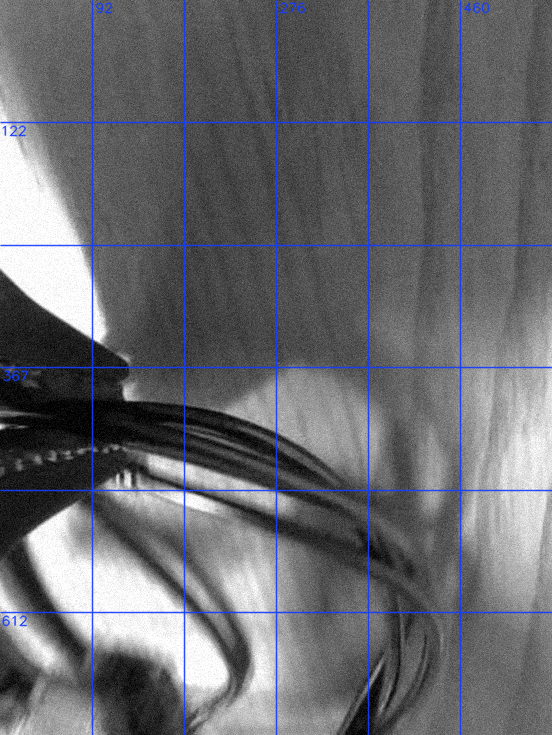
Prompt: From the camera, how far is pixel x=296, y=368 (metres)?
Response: The camera sees pixel x=296, y=368 at a depth of 0.10 metres.

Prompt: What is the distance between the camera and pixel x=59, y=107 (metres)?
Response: Pixel x=59, y=107 appears at a camera distance of 0.09 metres.

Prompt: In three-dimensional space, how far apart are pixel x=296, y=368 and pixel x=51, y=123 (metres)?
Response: Measured in 3D, the distance from pixel x=296, y=368 to pixel x=51, y=123 is 0.06 metres.

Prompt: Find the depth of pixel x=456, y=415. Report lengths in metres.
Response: Pixel x=456, y=415 lies at roughly 0.10 metres from the camera.

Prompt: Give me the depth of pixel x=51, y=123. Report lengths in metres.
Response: In camera coordinates, pixel x=51, y=123 has a depth of 0.09 metres.

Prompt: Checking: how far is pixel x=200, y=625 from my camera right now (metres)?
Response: As far as I can tell, pixel x=200, y=625 is 0.13 metres from the camera.

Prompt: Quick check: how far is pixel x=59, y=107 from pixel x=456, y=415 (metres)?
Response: The actual distance between pixel x=59, y=107 and pixel x=456, y=415 is close to 0.09 metres.

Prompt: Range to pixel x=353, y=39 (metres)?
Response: As far as I can tell, pixel x=353, y=39 is 0.08 metres from the camera.

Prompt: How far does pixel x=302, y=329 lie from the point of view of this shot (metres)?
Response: The range from the camera to pixel x=302, y=329 is 0.09 metres.

